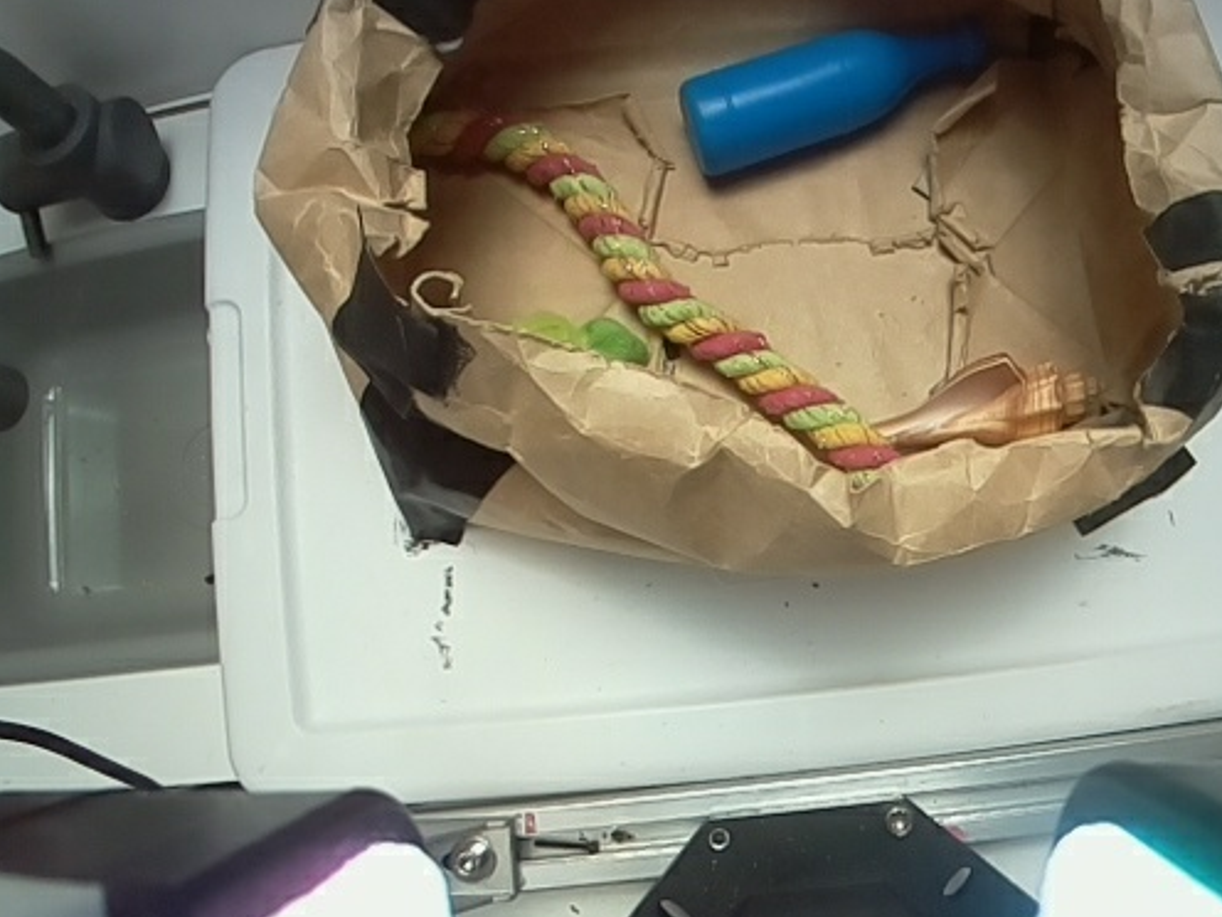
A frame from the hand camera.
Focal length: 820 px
Q1. Is the breadth of the smooth bright blue plastic bottle smaller than 3 in? True or false?
A1. true

Q2. How far is the smooth bright blue plastic bottle from where the picture was taken in inches? Digits only.
A2. 11.0

